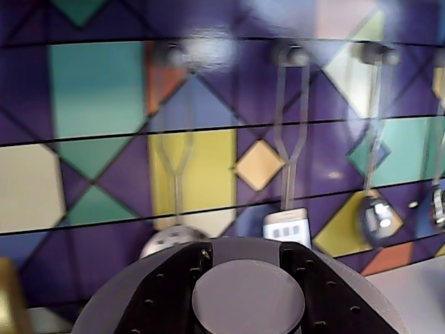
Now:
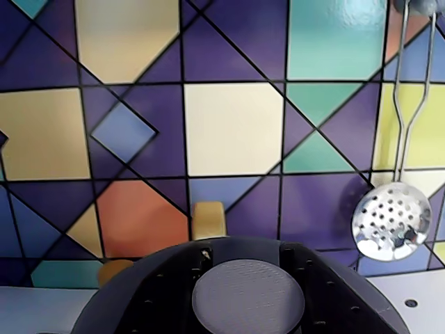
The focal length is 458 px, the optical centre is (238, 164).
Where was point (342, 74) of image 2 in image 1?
[110, 129]
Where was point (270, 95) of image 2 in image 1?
[42, 155]
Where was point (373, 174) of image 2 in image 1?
[154, 220]
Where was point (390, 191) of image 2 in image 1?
[174, 234]
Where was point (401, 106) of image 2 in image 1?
[171, 154]
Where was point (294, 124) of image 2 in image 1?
[72, 179]
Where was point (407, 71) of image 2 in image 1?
[172, 121]
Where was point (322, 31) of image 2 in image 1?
[85, 91]
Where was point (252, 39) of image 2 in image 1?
[19, 102]
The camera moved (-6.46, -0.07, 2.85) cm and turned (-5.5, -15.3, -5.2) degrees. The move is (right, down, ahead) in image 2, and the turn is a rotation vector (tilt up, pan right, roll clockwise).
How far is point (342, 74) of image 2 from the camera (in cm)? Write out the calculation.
Same point in image 1: (110, 129)
Lens distortion: small
With the camera's turn undone = (110, 129) rotated by (5.5, 15.3, 5.2) degrees = (240, 80)
Shift in x = 240 - 342 = -102 px
Pixels from centre = 240 - 238 = 2 px
Depth = (focal length · move right - pixels from centre · move ahead) / shift = (458 · (-6.46) - 2 · 2.85) / (-102) = (-2958.68 - 5.7) / (-102) = -2964.38 / (-102) = 29.1 cm
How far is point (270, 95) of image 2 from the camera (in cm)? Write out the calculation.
Same point in image 1: (42, 155)
Lens distortion: too large to triangulate
Depth by eye ≈ 28.9 cm
